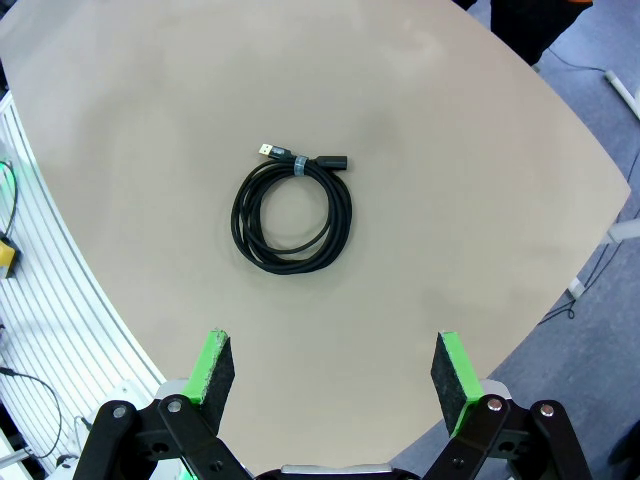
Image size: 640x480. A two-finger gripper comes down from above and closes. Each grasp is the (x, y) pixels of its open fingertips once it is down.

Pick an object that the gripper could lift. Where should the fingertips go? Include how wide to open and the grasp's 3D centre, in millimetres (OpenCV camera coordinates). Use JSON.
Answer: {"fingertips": [[230, 201], [271, 208]], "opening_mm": 47, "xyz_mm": [-77, -48, 385]}

